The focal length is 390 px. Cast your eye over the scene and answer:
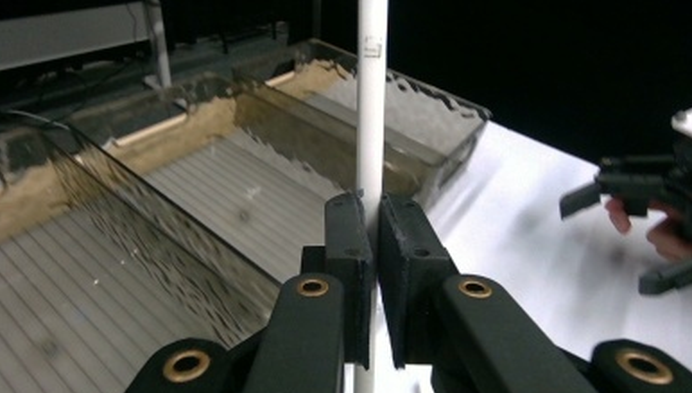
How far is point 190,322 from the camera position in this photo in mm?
275

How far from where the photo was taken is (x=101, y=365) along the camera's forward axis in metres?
0.243

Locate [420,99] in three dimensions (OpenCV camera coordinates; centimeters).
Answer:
(9.2, -12.0, 48.7)

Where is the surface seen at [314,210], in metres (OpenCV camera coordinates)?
(-0.031, 0.014, 0.386)

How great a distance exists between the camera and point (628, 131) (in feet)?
2.390

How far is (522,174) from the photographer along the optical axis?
49.7 centimetres

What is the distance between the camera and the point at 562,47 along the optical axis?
2.448 feet

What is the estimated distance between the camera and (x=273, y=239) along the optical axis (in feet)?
1.150

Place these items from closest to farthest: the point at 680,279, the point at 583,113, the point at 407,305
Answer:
the point at 407,305 < the point at 680,279 < the point at 583,113

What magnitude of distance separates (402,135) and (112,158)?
35.0 centimetres

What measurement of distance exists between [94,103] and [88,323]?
1701 mm

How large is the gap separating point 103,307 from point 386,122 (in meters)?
0.387

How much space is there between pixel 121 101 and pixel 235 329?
9.41 inches

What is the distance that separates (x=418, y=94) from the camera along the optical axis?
48.5cm

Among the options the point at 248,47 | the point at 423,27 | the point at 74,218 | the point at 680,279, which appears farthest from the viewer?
the point at 248,47

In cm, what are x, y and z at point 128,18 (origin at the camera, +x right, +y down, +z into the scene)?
(-86.8, -70.7, 152.3)

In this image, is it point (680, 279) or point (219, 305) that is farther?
point (680, 279)

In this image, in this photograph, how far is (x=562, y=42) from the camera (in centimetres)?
74.3

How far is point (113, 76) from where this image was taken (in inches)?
71.46

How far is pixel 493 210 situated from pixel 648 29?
0.503 metres

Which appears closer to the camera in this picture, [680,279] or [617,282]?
[680,279]

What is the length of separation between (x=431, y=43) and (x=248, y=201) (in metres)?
0.706

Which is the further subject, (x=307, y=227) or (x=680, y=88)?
(x=680, y=88)
